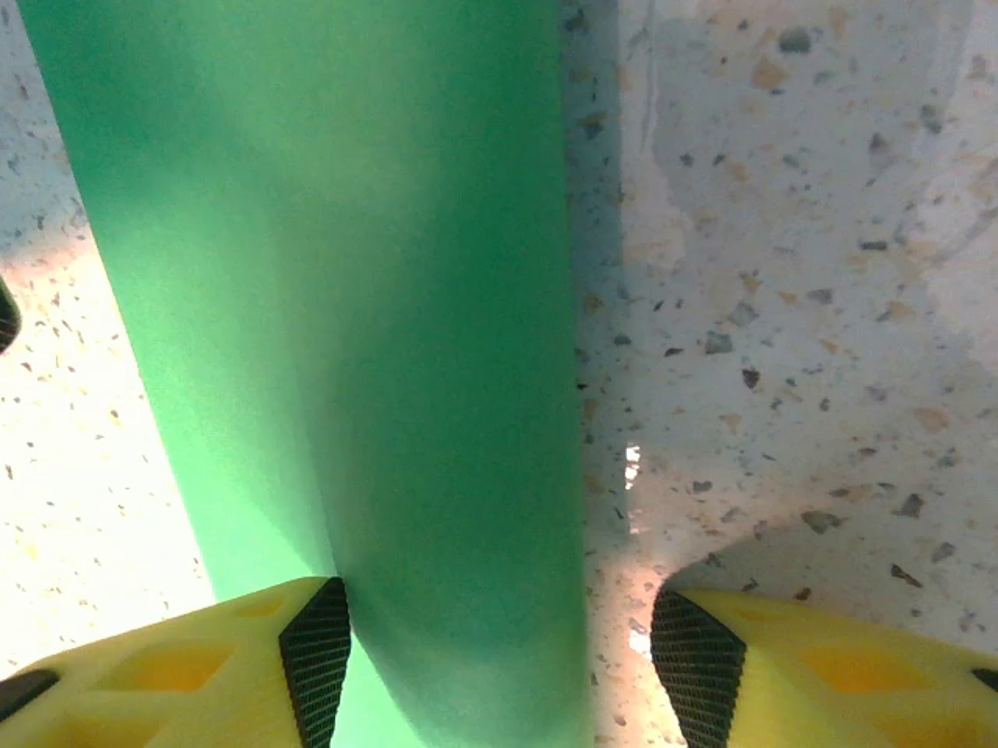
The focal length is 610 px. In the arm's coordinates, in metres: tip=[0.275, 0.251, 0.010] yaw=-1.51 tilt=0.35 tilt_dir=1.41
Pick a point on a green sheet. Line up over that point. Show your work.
Green sheet: pixel (323, 187)
Going straight down, the gripper lands at: (510, 606)
Offset right in the picture ≈ -0.022 m
Offset up in the picture ≈ 0.061 m
Picture right, in the arm's axes = (cos(yaw), sin(yaw)) = (cos(-1.51), sin(-1.51)) = (0.061, -0.998)
Picture up, in the arm's axes = (-sin(yaw), cos(yaw)) = (0.998, 0.061)
Move = offset right · picture right + offset up · picture up = -0.022 · (0.061, -0.998) + 0.061 · (0.998, 0.061) = (0.060, 0.026) m
Goal = tip + move = (0.275, 0.251) + (0.060, 0.026) = (0.335, 0.277) m
Length of the move = √(0.060² + 0.026²) = 0.065 m
Lined up before the move (within 0.02 m)? 0.065 ≥ 0.02, so no
